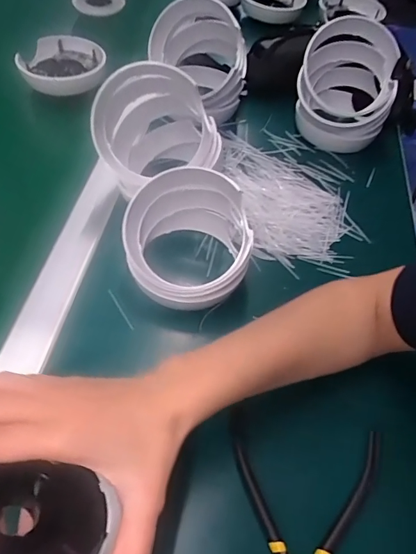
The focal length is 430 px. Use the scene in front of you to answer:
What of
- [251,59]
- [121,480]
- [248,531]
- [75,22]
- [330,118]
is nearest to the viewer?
[121,480]

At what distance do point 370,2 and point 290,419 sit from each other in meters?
0.78

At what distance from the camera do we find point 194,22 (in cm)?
56.3

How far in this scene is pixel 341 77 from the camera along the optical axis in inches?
23.39

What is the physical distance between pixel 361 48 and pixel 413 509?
1.719ft

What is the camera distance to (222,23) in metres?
0.56

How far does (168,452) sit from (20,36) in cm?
76.7

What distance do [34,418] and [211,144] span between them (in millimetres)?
312

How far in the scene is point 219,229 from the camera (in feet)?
1.50

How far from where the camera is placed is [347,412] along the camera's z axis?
360 mm

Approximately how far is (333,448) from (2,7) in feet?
2.59

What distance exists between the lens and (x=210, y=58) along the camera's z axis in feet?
2.05

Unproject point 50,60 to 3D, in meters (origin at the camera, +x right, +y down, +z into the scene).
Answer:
(-0.232, -0.318, 0.629)

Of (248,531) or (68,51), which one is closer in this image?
(248,531)

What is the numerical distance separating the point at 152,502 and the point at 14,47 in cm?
79.6

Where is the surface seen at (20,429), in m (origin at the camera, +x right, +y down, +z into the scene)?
(-0.098, 0.080, 0.224)

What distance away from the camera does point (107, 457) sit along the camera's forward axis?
0.749 ft

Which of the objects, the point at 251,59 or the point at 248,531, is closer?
the point at 248,531

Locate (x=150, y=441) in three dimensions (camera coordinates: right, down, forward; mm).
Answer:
(-33, 92, 240)

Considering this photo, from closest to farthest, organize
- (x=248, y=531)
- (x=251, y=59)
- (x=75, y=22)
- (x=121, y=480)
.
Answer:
(x=121, y=480) → (x=248, y=531) → (x=251, y=59) → (x=75, y=22)

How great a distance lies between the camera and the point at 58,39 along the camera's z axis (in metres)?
0.62

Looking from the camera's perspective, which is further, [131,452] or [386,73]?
[386,73]

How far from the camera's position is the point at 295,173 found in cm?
53.8
